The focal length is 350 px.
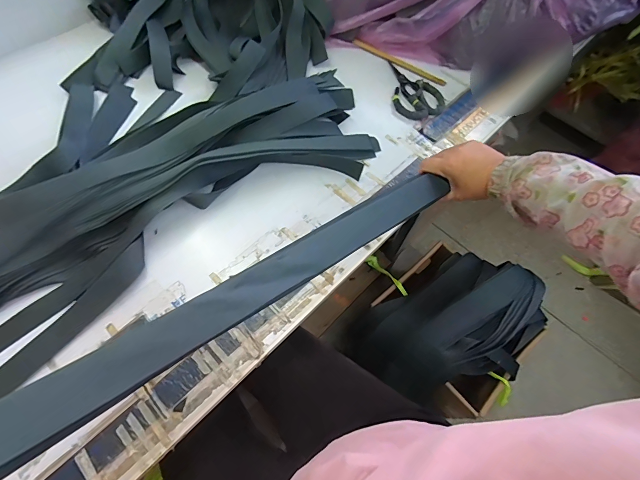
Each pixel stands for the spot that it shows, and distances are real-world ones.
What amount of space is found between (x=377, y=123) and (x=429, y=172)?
0.252m

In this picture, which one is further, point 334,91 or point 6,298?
point 334,91

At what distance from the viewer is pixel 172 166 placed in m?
0.587

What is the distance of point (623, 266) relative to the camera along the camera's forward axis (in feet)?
1.185

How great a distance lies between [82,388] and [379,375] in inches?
38.20

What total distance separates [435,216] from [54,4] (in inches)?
53.42

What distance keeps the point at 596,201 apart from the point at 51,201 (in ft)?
2.411

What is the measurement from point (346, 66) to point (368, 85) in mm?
63

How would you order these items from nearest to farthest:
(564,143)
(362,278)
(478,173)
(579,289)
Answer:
(478,173), (362,278), (579,289), (564,143)

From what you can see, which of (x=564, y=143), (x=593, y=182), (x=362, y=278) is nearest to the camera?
(x=593, y=182)

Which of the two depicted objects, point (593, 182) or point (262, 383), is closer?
point (593, 182)

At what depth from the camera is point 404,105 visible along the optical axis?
2.389 feet

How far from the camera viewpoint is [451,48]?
75.4 cm

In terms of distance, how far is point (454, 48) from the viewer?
754 millimetres

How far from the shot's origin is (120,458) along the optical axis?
0.436 meters

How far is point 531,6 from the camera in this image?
0.681m

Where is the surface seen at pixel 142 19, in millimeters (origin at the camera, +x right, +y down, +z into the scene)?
(-373, -464, 718)

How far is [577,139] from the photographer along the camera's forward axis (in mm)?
1682

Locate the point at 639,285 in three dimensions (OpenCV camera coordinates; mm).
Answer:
(288, 41, 329)

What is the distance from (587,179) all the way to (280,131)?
48.4 cm

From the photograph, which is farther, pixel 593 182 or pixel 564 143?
pixel 564 143

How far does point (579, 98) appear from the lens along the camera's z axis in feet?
4.875

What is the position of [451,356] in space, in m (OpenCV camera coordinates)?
(0.315, 0.280, 0.868)
